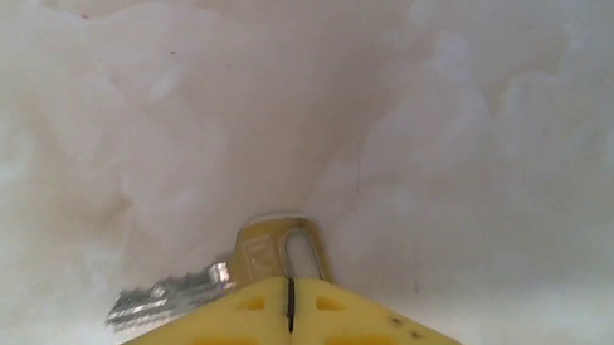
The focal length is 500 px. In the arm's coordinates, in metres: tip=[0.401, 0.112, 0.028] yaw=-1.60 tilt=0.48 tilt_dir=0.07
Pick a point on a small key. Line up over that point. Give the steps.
Small key: at (277, 244)
Going straight down, the gripper lands at: (296, 275)
Offset right in the picture: about -0.004 m
Offset up in the picture: about 0.007 m
Picture right, in the arm's axes = (cos(yaw), sin(yaw)) = (cos(-1.60), sin(-1.60)) = (-0.029, -1.000)
Picture up, in the arm's axes = (-sin(yaw), cos(yaw)) = (1.000, -0.029)
Move = offset right * picture right + offset up * picture up = -0.004 * (-0.029, -1.000) + 0.007 * (1.000, -0.029) = (0.007, 0.004) m
New position = tip + move = (0.401, 0.112) + (0.007, 0.004) = (0.408, 0.116) m
Distance to move = sqrt(0.007^2 + 0.004^2) = 0.008 m
Lined up to begin with (within 0.02 m)? 0.008 < 0.02, so yes
